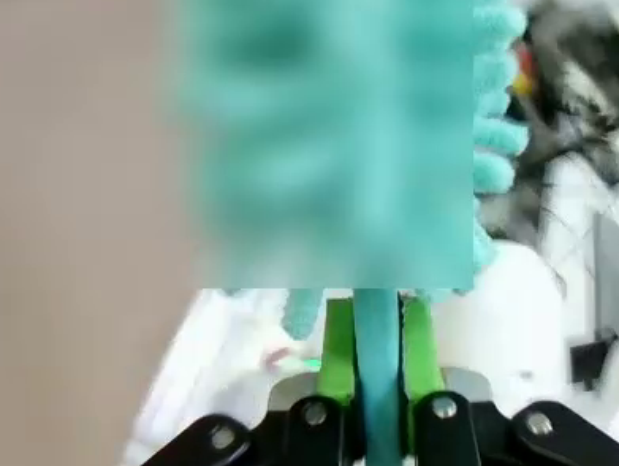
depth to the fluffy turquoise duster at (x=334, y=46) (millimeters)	98
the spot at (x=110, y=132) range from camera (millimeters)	509
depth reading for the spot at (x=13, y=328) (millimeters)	411
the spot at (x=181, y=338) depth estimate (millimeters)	496
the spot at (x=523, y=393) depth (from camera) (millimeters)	347
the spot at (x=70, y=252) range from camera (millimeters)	457
